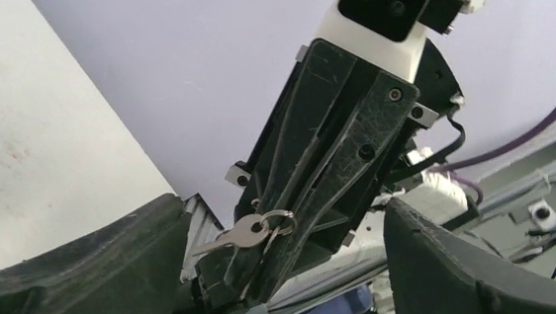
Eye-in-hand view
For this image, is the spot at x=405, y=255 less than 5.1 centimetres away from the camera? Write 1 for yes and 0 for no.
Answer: 0
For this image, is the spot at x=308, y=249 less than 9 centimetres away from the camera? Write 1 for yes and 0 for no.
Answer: 0
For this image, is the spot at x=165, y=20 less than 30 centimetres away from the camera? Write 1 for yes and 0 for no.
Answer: 0
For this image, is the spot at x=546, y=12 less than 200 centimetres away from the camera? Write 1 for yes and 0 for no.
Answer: 1
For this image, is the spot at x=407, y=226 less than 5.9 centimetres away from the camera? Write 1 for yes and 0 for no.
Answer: 0
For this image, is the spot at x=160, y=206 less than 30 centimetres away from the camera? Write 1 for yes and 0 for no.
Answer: 1
